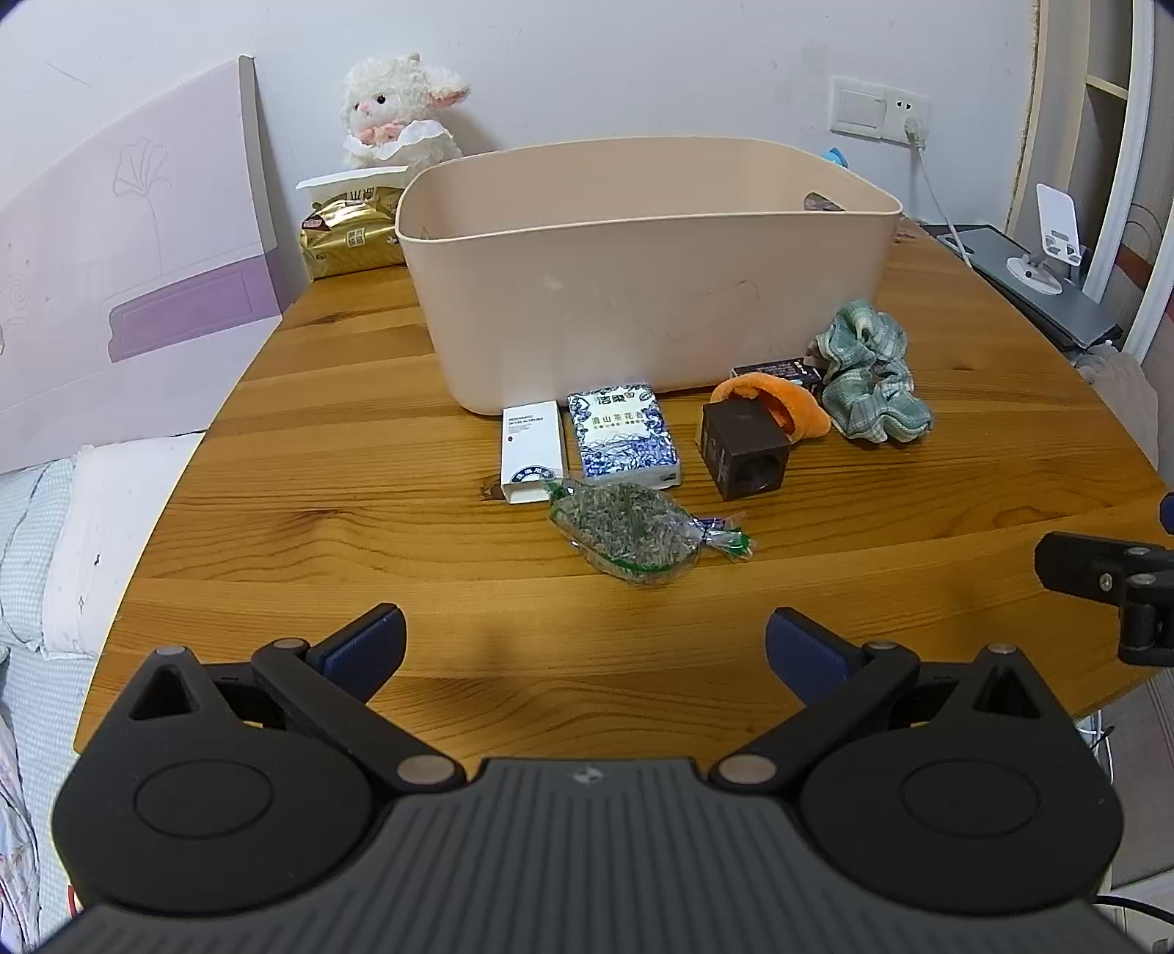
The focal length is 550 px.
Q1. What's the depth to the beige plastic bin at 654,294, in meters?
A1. Depth: 0.262 meters.

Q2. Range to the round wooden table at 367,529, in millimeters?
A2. About 269 millimeters from the camera.

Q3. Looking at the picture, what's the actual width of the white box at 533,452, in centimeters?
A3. Best guess: 3.3 centimeters.

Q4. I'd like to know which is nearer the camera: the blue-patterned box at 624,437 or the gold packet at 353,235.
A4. The blue-patterned box, I think.

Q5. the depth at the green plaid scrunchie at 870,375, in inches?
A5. Roughly 11.3 inches from the viewpoint.

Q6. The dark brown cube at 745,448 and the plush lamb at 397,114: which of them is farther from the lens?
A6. I think the plush lamb.

